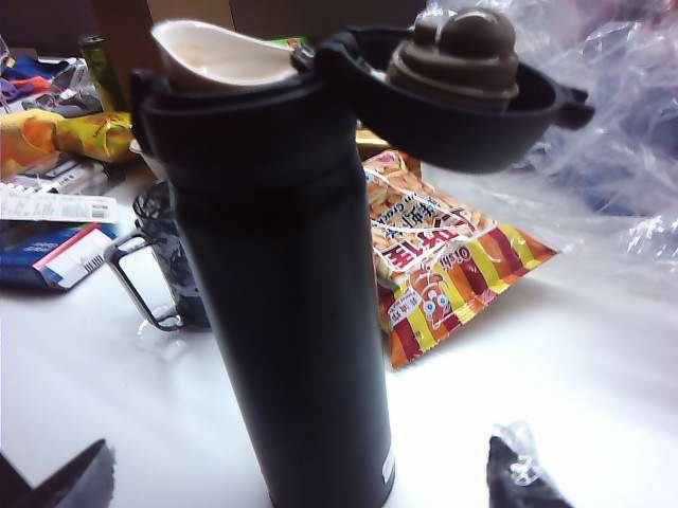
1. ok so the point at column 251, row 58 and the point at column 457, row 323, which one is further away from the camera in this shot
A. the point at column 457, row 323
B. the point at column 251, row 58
A
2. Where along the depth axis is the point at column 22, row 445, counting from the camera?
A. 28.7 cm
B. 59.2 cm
A
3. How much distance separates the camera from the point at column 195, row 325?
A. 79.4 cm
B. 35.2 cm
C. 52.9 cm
B
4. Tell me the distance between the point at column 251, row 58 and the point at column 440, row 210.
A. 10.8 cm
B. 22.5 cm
B
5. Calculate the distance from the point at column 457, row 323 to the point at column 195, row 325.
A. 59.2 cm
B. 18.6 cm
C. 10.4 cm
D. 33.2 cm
B
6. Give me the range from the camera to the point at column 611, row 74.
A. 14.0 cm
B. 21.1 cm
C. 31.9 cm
C
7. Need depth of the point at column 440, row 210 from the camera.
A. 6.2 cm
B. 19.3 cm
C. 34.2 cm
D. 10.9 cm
C
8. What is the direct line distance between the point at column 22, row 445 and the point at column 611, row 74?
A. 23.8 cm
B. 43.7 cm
B
